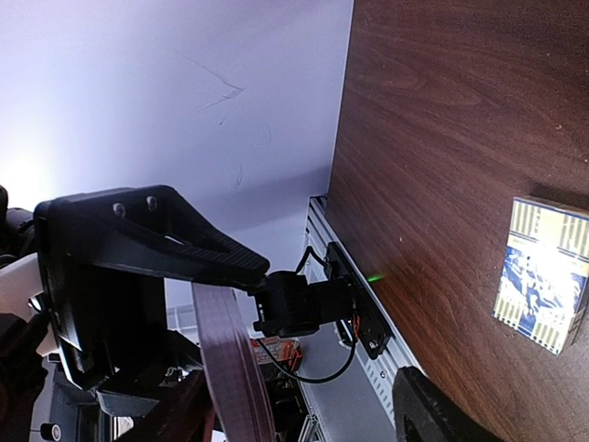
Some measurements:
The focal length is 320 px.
Query: Which has the lower depth value, the spot at 199,99 or the deck @ 230,368?
a) the deck @ 230,368
b) the spot at 199,99
Result: a
Query: distance between the spot at 251,100 and the deck @ 230,368?
a) 65.7 inches
b) 9.5 inches
c) 34.4 inches
d) 18.0 inches
Result: d
Query: What distance separates the spot at 199,99 from the spot at 113,26?
a) 14.9 inches
b) 7.1 inches
Result: b
Query: Tell me the distance from the viewpoint to the spot at 59,21.
a) 3.0 inches
b) 6.0 inches
c) 1.5 inches
d) 12.0 inches
Result: d
Query: Estimate the distance from the camera to the spot at 113,26.
a) 40.7 inches
b) 13.4 inches
c) 23.4 inches
d) 70.7 inches
Result: b
